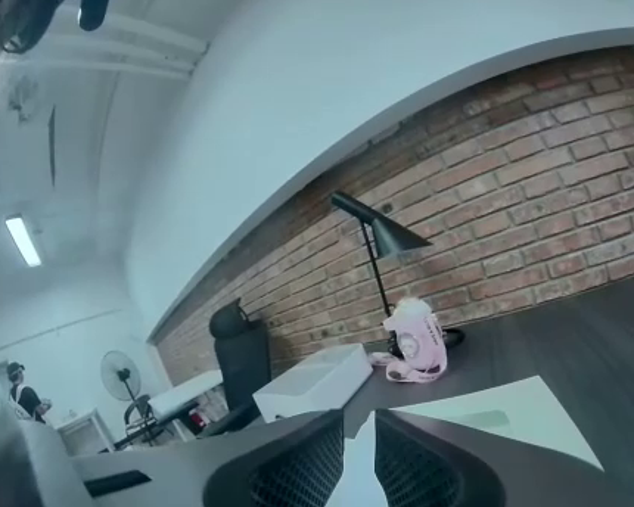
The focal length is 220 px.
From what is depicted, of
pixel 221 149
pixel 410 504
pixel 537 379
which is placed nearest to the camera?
pixel 410 504

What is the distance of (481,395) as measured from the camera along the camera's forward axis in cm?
19.1

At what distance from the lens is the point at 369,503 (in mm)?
152

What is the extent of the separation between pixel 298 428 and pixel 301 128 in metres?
0.863

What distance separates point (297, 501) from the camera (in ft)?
0.178

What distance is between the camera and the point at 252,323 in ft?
3.530

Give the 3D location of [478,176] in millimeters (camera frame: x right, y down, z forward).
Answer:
(452, -248, 544)

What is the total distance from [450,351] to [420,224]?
15.70 inches

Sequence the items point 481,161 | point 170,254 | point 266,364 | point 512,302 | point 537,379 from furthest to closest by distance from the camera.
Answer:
point 170,254 → point 266,364 → point 481,161 → point 512,302 → point 537,379

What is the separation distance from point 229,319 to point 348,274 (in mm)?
692

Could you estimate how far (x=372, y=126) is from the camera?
0.640 m

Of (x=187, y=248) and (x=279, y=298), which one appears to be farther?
(x=187, y=248)

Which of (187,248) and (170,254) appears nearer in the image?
(187,248)

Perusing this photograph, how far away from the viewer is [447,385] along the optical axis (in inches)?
12.64

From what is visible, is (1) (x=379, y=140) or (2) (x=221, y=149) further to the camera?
(2) (x=221, y=149)

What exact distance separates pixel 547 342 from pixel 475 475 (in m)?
0.474

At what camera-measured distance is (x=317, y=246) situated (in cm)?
92.6

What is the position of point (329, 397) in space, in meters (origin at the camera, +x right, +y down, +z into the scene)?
(0.016, 0.295, 0.401)

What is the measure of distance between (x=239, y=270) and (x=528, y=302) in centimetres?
134.9

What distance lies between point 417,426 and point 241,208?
104.9 centimetres

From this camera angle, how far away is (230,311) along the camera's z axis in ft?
3.688

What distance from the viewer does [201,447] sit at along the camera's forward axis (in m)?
0.058

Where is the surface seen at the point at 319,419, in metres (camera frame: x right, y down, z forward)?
(-0.002, 0.076, 0.086)
